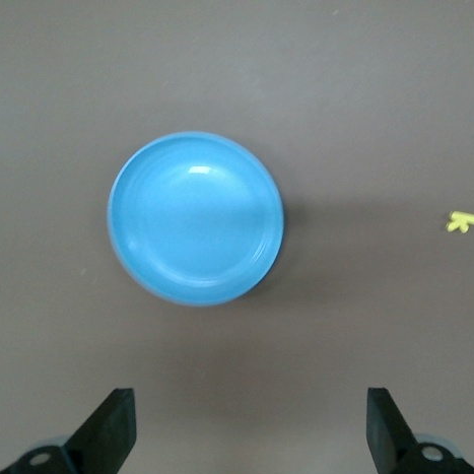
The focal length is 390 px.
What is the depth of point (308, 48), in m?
0.42
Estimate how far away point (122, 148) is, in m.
0.45
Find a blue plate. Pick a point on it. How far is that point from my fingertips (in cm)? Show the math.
Where the fingertips would meet: at (252, 396), depth ≈ 16.4 cm
Blue plate: at (196, 208), depth ≈ 45.7 cm
Forward = object depth − fingertip depth = 45.7 − 16.4 = 29.3 cm
Right of the fingertips ≈ -8.3 cm
Down from the fingertips ≈ -10.8 cm
Straight-line distance = √(forward² + right² + down²) = √(29.3² + (-8.3)² + (-10.8)²) = 32.3 cm
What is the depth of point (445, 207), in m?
0.46
